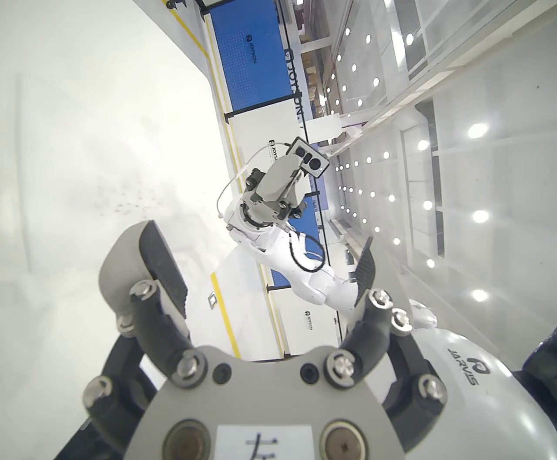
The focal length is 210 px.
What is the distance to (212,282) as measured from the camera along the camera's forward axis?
2.009 m

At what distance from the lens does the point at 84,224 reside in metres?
0.233

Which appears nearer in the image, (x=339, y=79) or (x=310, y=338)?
(x=310, y=338)

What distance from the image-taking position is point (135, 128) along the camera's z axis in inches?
13.06

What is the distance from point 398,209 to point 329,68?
14.602 feet

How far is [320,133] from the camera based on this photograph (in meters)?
5.029

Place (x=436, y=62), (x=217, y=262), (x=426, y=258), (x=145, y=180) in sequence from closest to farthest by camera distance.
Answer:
(x=145, y=180) < (x=217, y=262) < (x=436, y=62) < (x=426, y=258)

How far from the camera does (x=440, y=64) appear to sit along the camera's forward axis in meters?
3.126

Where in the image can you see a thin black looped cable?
[295, 260]

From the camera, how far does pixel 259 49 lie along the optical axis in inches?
107.12

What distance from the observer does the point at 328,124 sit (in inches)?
197.48

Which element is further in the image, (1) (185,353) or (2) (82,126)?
(2) (82,126)

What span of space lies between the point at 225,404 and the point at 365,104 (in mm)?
6535

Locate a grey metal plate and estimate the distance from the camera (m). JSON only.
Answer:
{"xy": [261, 392], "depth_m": 0.055}

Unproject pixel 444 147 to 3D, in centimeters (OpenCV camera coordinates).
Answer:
(333.5, -159.0, 382.4)

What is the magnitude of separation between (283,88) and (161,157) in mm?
3051

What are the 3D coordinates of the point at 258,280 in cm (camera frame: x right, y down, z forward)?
(-20.1, 84.1, 345.8)

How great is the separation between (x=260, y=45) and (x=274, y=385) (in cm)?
367.8

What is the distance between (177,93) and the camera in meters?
0.482
